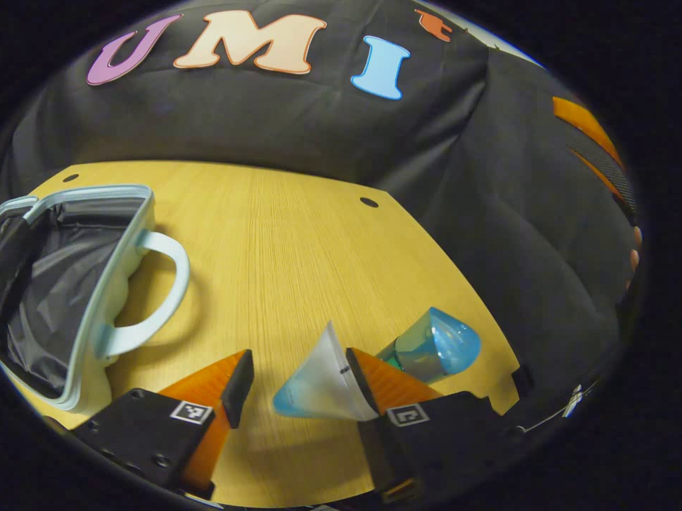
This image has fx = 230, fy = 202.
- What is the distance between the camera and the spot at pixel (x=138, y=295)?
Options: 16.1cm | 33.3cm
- 16.1cm
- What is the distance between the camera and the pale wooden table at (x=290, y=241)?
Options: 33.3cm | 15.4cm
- 33.3cm
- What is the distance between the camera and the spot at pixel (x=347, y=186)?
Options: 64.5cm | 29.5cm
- 64.5cm
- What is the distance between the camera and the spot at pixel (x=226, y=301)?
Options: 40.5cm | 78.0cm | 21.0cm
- 21.0cm
